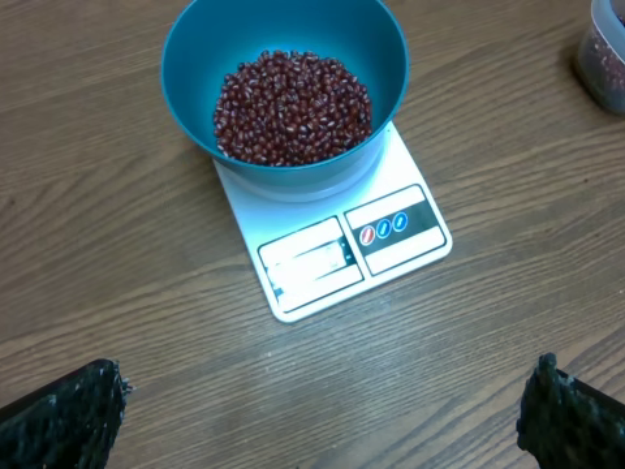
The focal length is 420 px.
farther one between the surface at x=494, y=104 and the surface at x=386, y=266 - The surface at x=494, y=104
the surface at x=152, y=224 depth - 35.8 cm
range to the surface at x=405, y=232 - 33.2 cm
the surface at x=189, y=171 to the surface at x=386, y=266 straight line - 18.8 cm
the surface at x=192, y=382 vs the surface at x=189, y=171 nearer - The surface at x=192, y=382
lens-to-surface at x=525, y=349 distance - 31.8 cm
